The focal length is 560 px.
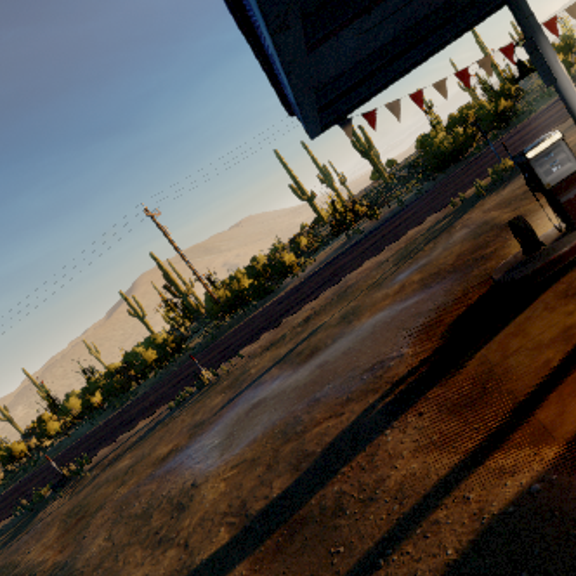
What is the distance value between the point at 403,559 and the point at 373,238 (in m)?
20.2

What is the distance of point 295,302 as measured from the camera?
2226 centimetres

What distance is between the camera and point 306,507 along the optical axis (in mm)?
6859

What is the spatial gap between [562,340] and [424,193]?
897 inches

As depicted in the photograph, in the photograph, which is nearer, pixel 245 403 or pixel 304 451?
pixel 304 451

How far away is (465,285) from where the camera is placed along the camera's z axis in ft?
34.4

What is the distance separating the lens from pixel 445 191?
2239cm

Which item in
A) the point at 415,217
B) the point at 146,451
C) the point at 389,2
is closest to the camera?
the point at 389,2

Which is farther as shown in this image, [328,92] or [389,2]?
[328,92]

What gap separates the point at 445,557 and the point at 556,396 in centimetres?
199

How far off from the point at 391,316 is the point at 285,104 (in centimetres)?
496

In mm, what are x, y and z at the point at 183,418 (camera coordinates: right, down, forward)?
(-2951, 3864, 17128)

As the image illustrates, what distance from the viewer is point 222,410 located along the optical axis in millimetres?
14761

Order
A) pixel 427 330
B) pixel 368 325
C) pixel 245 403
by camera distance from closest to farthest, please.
pixel 427 330 → pixel 368 325 → pixel 245 403

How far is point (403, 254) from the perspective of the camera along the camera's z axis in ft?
55.0

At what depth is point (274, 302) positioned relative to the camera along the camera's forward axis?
27711 mm

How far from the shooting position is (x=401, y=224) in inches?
876

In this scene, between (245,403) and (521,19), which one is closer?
(521,19)

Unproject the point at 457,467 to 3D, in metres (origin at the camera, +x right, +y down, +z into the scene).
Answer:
(1.70, 1.81, 5.36)

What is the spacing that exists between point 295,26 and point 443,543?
4219 millimetres

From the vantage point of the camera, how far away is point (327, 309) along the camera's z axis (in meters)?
17.0

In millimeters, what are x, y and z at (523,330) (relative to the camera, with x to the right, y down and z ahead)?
(3152, 574, 7014)

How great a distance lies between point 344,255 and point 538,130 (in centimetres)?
1009
